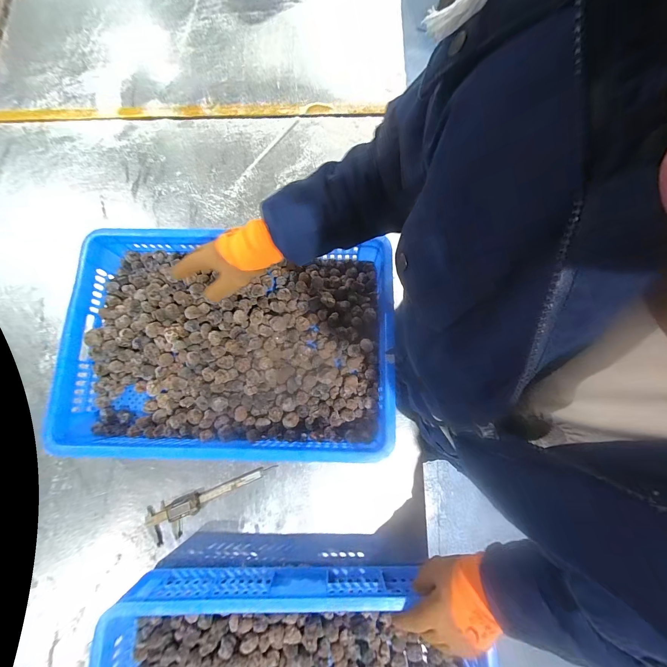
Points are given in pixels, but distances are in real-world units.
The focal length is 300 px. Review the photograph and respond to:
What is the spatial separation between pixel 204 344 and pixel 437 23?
1.894 feet

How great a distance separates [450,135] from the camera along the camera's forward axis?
0.176 m

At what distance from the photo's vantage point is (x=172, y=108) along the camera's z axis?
751 millimetres

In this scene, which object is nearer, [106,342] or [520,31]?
[520,31]

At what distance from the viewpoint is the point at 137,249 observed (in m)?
0.611

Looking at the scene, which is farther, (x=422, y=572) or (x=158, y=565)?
(x=158, y=565)

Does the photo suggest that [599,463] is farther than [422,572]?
No

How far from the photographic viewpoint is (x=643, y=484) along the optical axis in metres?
0.121

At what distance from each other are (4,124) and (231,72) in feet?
1.919

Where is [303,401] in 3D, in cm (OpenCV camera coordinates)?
(-5.7, 12.8, 56.2)

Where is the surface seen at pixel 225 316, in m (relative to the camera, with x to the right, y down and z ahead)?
(-0.218, -0.034, 0.602)

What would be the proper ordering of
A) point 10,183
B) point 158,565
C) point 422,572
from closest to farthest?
1. point 422,572
2. point 158,565
3. point 10,183

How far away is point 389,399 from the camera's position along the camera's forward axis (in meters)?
0.507

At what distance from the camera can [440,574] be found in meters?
0.452

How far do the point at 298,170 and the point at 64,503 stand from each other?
0.846 m

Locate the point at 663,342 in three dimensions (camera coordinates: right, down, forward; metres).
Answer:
(0.148, 0.004, 0.134)

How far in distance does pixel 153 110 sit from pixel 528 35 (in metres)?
0.924

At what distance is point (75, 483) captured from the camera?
0.578 m

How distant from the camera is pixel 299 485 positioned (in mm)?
575

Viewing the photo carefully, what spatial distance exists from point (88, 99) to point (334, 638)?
4.207ft

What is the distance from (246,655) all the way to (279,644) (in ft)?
0.168

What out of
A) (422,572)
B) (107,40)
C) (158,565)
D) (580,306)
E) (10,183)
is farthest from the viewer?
(107,40)

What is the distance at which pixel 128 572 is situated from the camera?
548 millimetres
